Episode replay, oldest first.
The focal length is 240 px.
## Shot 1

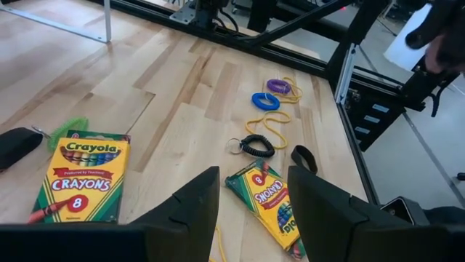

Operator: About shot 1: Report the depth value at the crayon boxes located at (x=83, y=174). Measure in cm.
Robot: Roughly 24.4 cm
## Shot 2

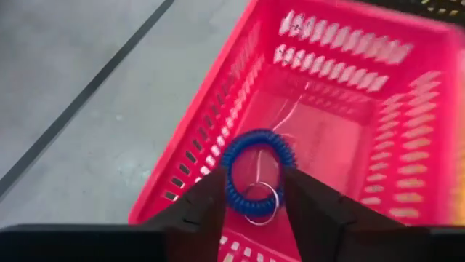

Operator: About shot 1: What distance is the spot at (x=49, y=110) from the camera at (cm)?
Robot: Roughly 30.8 cm
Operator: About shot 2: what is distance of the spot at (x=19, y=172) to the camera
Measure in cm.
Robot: Roughly 29.3 cm
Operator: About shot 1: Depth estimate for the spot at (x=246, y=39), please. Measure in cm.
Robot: Roughly 60.3 cm
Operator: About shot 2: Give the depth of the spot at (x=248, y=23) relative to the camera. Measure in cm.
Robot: Roughly 15.1 cm
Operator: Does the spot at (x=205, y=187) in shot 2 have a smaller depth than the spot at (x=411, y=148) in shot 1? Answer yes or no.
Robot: Yes
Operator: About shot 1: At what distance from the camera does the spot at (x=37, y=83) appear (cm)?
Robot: Roughly 33.9 cm
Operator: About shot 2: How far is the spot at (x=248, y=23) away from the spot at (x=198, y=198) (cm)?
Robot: Roughly 12.1 cm
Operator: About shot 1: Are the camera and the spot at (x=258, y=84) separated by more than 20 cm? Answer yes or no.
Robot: Yes
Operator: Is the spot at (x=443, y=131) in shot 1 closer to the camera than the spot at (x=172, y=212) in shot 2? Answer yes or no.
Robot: No
